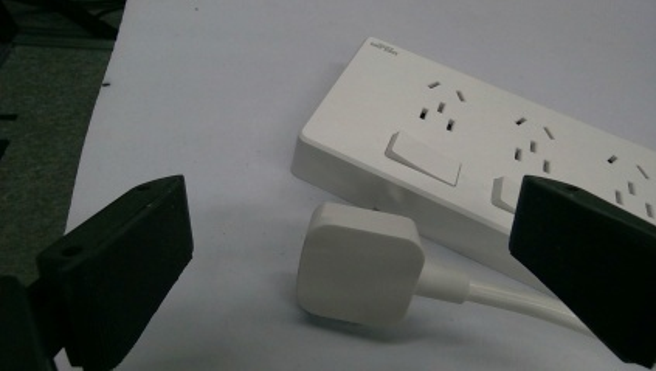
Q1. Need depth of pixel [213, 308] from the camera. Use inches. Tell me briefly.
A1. Pixel [213, 308] appears at a camera distance of 4.5 in.

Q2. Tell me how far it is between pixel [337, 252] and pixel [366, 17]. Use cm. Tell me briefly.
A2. As the crow flies, pixel [337, 252] to pixel [366, 17] is 19.6 cm.

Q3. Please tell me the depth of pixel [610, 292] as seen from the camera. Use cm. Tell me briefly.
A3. Pixel [610, 292] sits 6.9 cm from the camera.

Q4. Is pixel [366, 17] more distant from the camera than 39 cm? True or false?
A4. false

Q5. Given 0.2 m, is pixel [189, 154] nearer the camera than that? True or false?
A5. true

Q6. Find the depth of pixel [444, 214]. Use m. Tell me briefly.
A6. Pixel [444, 214] lies at roughly 0.129 m from the camera.

